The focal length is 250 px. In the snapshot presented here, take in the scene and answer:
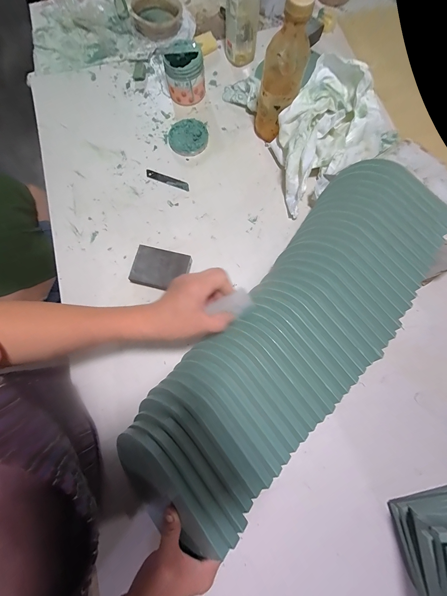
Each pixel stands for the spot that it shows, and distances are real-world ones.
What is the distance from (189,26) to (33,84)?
41.6 centimetres

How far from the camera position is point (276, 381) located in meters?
0.323

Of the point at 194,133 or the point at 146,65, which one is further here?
the point at 146,65

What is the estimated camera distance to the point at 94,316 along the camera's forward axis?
1.001 ft

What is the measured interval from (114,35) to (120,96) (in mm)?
177

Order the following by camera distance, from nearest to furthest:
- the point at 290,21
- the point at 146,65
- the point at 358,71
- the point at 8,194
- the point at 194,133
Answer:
the point at 290,21 < the point at 358,71 < the point at 194,133 < the point at 146,65 < the point at 8,194

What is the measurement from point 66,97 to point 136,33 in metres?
0.240

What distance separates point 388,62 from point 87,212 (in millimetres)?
802

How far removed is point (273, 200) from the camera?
1.634 ft

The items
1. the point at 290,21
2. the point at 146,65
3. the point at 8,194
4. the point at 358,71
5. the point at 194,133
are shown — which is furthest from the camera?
the point at 8,194

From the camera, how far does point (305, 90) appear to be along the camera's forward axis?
44.0 cm

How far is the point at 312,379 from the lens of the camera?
1.032 ft

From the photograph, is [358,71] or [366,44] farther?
[366,44]

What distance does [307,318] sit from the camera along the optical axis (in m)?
0.337

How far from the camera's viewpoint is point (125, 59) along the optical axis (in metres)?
0.575

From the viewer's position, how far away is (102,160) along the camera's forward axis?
52.0 cm

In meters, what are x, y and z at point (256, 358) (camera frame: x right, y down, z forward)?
(0.045, 0.081, 0.332)

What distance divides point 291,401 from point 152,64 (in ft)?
2.532

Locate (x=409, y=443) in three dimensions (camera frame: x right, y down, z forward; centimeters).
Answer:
(29.6, 23.0, 39.0)

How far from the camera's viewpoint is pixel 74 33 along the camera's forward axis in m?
0.613

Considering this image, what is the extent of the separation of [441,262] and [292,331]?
0.888 ft

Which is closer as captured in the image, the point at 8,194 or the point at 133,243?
the point at 133,243

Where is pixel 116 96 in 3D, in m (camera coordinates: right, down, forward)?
(-0.247, -0.464, 0.566)
